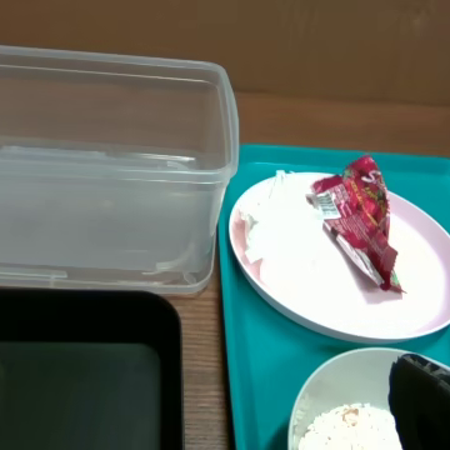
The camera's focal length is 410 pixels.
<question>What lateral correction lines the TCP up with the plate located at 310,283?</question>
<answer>right: 8.5 centimetres</answer>
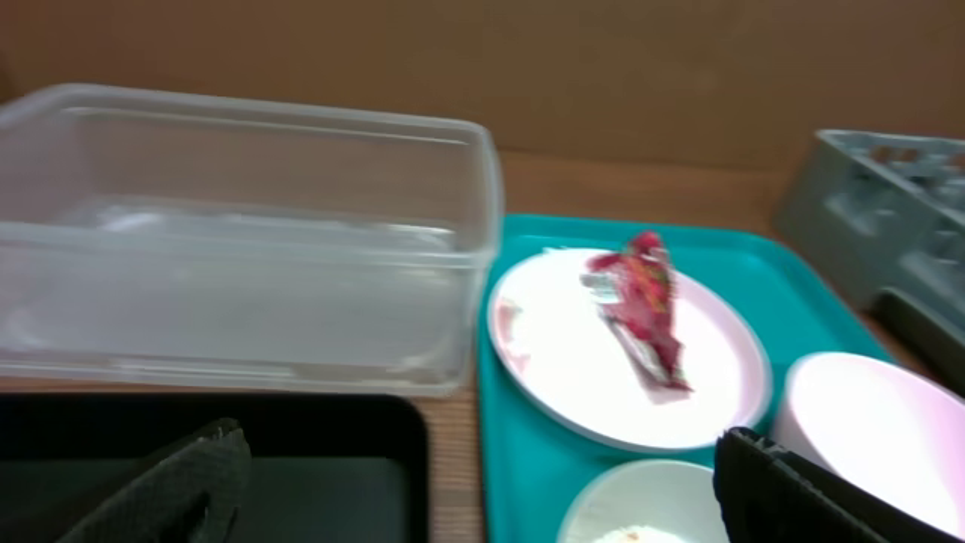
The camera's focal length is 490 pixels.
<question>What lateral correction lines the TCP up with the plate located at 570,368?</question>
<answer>right: 5.7 centimetres</answer>
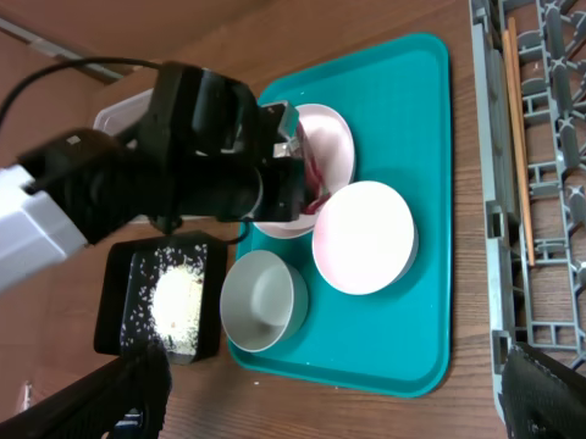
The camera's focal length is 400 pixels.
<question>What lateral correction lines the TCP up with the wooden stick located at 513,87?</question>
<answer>right: 17.2 centimetres</answer>
